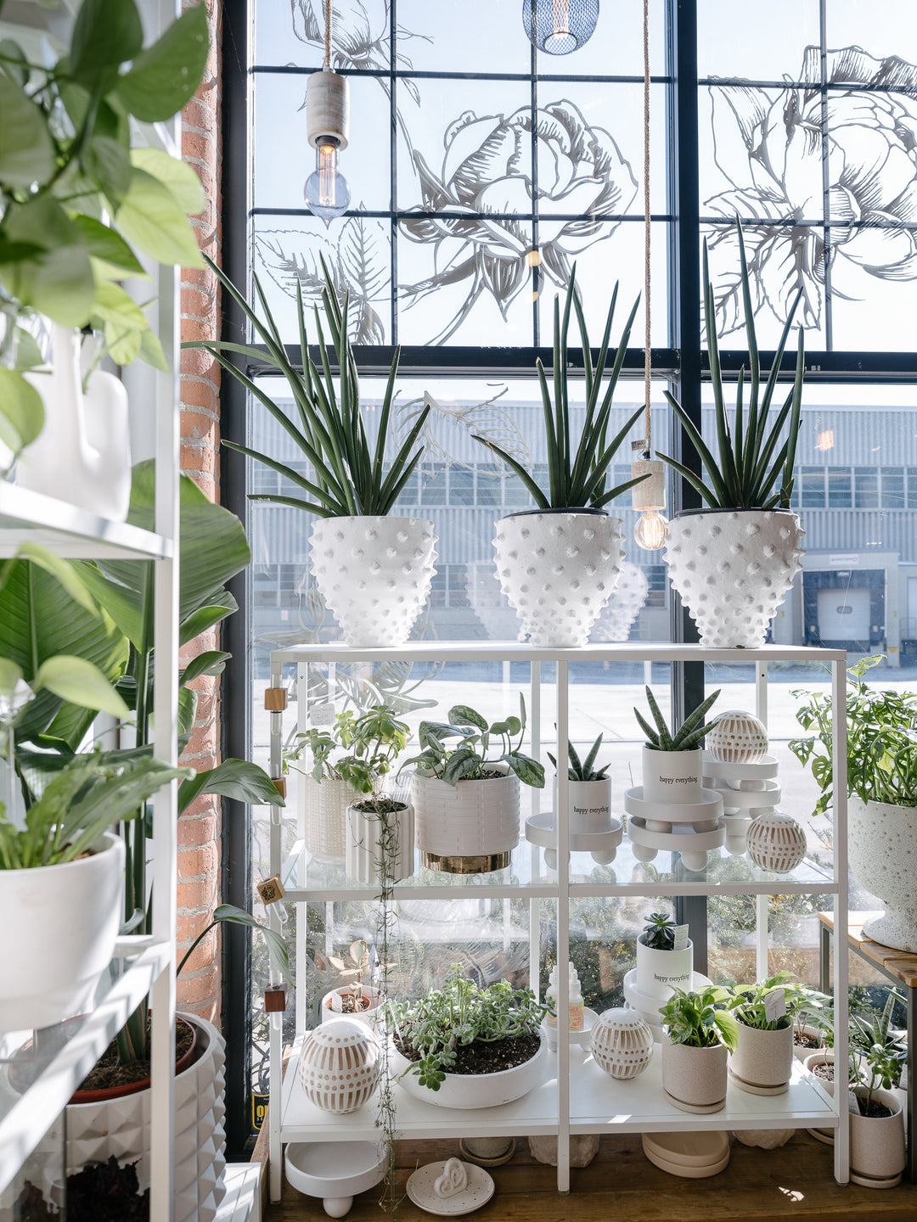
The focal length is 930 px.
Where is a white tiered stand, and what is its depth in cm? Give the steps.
Location: (533, 881)
Opposite edges: (524, 647), (567, 1189)
Apparent size = √((567 - 524)² + (1189 - 647)²) = 544 px
Actual size ≈ 92.2 cm
Distance = focal length · actual size / apparent size = 930 · 92.2 / 544 = 157.6 cm
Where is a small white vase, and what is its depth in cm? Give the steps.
Location: (80, 435)
Opposite edges: (65, 327), (89, 511)
Apparent size = √((89 - 65)² + (511 - 327)²) = 186 px
Actual size ≈ 18.3 cm
Distance = focal length · actual size / apparent size = 930 · 18.3 / 186 = 91.5 cm
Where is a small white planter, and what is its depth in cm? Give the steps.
Location: (474, 1083)
Opposite edges: (399, 1084), (543, 1079)
Apparent size = √((543 - 399)² + (1084 - 1079)²) = 144 px
Actual size ≈ 24.2 cm
Distance = focal length · actual size / apparent size = 930 · 24.2 / 144 = 156.3 cm
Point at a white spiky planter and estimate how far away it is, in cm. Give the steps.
Location: (734, 569)
Opposite edges: (716, 647), (749, 510)
Apparent size = √((749 - 716)² + (647 - 510)²) = 141 px
Actual size ≈ 24.3 cm
Distance = focal length · actual size / apparent size = 930 · 24.3 / 141 = 160.3 cm
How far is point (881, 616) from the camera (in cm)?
208.7
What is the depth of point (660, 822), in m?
1.606
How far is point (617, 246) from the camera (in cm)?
203.7
